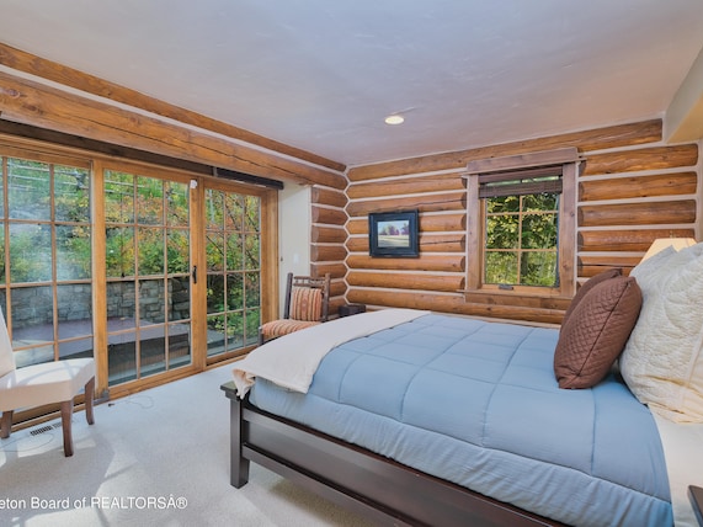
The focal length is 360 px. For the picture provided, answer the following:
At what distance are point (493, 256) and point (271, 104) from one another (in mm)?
2804

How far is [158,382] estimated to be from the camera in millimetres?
3435

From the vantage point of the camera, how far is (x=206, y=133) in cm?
310

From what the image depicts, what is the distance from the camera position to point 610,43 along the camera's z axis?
2.09 m

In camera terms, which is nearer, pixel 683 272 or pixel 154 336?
pixel 683 272

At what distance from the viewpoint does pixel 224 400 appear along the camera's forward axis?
3.12m

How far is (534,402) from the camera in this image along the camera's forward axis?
1.36 meters

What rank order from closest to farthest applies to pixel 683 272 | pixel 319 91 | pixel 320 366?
pixel 683 272
pixel 320 366
pixel 319 91

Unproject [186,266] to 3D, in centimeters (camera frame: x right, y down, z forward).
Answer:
(-175, 3, 369)

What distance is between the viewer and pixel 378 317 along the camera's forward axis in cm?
278

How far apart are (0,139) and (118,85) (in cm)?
94

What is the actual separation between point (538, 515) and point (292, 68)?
8.40ft

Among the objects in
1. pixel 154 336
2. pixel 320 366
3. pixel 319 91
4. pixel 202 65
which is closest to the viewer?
pixel 320 366

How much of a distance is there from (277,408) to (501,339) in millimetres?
1397

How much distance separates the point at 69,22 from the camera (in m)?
1.76

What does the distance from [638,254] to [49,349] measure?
200 inches

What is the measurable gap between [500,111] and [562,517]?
9.31 ft

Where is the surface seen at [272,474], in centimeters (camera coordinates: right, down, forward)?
(-49, 130, 218)

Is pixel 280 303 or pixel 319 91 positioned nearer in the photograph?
pixel 319 91

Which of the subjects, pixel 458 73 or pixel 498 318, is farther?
pixel 498 318

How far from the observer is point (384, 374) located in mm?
1652

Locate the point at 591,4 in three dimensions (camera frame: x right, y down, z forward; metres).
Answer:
(1.14, -1.24, 1.77)

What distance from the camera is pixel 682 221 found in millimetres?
3156
